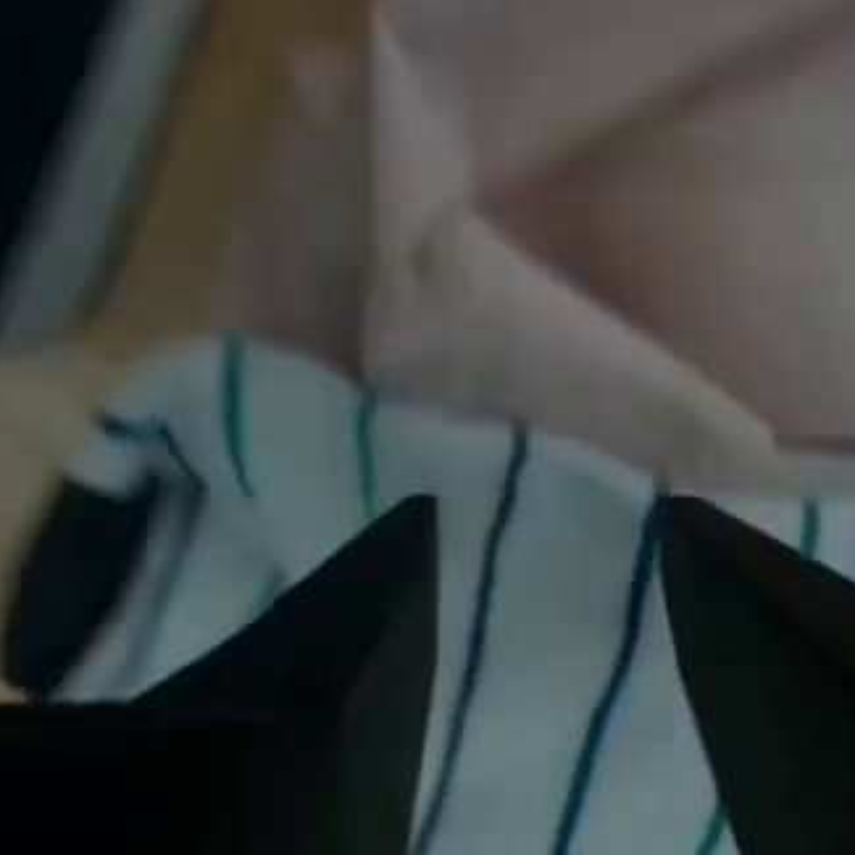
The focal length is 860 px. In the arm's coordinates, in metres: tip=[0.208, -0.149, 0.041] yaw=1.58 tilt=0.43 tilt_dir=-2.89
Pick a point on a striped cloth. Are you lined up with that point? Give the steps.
Striped cloth: pixel (564, 772)
Spot straight below the gripper: (554, 517)
Error right in the picture: about 0.002 m
Error up in the picture: about -0.040 m
Picture right, in the arm's axes = (cos(yaw), sin(yaw)) = (cos(1.58), sin(1.58)) = (-0.009, 1.000)
Picture up, in the arm's axes = (-sin(yaw), cos(yaw)) = (-1.000, -0.009)
Move = error right * picture right + error up * picture up = 0.002 * (-0.009, 1.000) + (-0.040) * (-1.000, -0.009) = (0.040, 0.002) m
New position = tip + move = (0.208, -0.149) + (0.040, 0.002) = (0.248, -0.147) m
Distance to move = sqrt(0.040^2 + 0.002^2) = 0.040 m
Lined up (within 0.02 m)? 0.040 >= 0.02, so no
